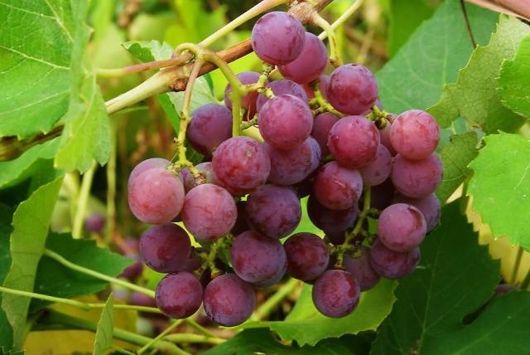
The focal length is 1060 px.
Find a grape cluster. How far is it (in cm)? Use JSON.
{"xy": [275, 183], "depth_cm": 34.8}
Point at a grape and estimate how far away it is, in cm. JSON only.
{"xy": [241, 164], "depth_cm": 32.7}
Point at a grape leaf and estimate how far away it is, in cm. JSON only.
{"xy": [328, 327], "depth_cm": 39.6}
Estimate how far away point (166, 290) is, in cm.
35.5
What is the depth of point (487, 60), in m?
0.40
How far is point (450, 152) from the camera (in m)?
0.40
